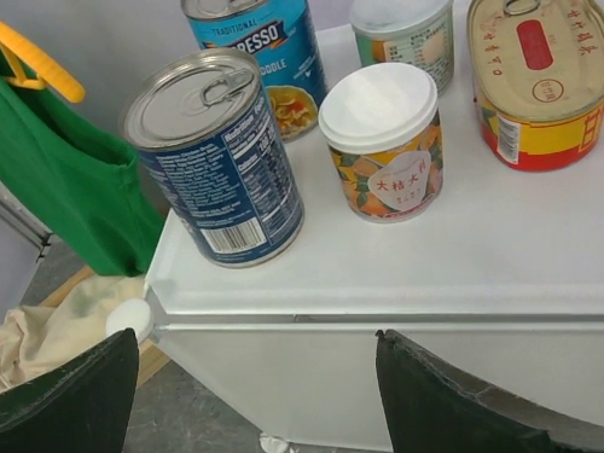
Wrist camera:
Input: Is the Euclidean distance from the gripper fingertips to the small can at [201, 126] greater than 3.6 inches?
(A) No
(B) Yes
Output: B
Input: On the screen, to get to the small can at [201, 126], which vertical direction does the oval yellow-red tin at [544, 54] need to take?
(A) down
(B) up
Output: A
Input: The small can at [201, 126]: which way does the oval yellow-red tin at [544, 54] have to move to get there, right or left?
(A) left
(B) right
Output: A
